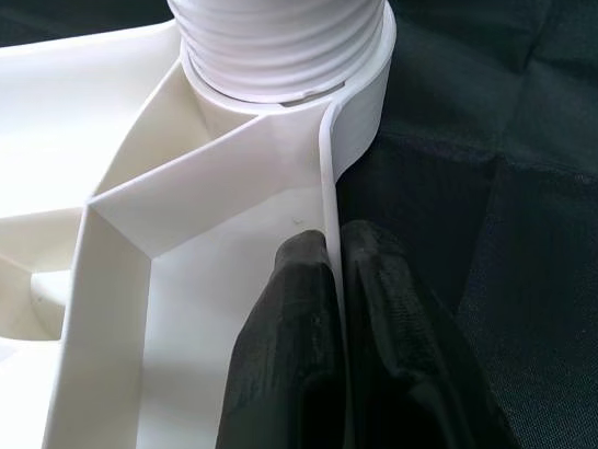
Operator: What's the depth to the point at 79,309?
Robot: About 10.9 cm.
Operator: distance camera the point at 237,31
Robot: About 9.8 cm.
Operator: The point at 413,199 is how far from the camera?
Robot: About 12.9 cm.
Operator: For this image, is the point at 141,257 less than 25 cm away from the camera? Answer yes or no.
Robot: Yes.
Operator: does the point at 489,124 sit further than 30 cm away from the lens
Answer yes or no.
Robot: No.
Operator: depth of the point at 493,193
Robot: About 12.8 cm.
